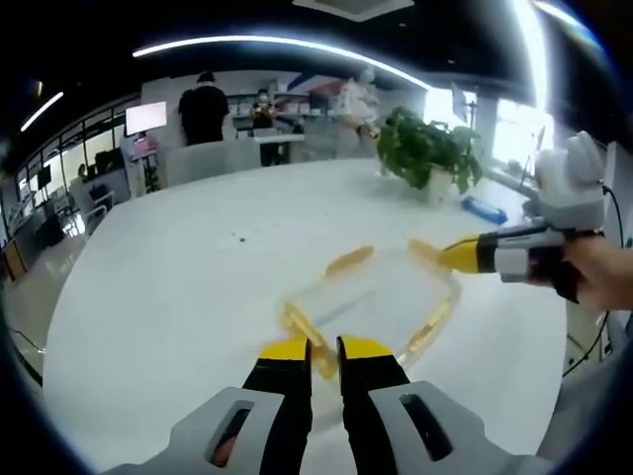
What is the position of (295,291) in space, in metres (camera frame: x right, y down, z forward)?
(-0.038, 0.072, 0.278)

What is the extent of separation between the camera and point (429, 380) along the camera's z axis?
161 millimetres

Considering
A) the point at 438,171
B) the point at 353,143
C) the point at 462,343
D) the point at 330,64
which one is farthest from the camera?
the point at 330,64

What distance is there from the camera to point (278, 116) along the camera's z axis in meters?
3.656

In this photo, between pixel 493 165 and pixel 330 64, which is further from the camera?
pixel 330 64

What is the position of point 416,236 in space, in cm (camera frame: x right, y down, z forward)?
(20.4, -0.6, 42.3)

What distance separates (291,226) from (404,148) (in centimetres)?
41.9

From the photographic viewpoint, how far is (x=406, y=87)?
3.940 m

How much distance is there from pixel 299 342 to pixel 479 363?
0.233m

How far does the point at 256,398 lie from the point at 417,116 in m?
0.797

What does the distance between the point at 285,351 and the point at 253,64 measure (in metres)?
4.829

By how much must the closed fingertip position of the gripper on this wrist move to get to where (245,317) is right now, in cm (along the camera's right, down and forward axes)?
(-9.2, 4.6, 10.9)

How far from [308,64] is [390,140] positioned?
14.652 ft

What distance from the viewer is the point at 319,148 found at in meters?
1.779

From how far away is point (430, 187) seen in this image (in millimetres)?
572

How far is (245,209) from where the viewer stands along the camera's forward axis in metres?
0.511

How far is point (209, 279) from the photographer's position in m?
0.285

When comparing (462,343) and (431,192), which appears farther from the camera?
(431,192)

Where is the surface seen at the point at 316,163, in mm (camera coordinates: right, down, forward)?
(-30, -389, 1044)

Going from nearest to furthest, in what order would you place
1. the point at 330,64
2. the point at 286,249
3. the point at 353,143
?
1. the point at 286,249
2. the point at 353,143
3. the point at 330,64

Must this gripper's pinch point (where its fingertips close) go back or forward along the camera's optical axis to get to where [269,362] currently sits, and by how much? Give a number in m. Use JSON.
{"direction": "back", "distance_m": 0.049}

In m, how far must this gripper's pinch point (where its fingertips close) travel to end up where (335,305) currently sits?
0.138

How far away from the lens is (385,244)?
387 millimetres

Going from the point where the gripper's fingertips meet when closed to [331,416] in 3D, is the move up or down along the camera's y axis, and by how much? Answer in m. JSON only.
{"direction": "down", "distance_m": 0.108}

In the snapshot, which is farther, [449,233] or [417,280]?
[449,233]

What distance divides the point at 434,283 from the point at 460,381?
0.541 ft

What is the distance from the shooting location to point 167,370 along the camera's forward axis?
148mm
